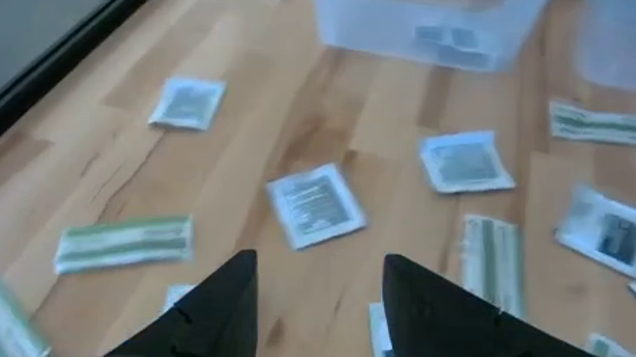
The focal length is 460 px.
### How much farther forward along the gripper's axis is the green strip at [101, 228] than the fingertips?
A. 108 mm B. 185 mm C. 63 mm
B.

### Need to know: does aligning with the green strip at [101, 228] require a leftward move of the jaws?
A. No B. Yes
B.

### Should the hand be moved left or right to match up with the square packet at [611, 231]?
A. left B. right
B.

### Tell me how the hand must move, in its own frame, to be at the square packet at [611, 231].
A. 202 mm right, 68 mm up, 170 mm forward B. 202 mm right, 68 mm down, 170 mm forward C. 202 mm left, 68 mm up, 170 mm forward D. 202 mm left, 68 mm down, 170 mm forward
B.

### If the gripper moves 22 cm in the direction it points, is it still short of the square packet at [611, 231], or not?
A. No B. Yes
A.

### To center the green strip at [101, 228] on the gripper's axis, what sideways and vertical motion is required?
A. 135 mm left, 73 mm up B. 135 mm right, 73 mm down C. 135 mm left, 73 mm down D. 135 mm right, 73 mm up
C.

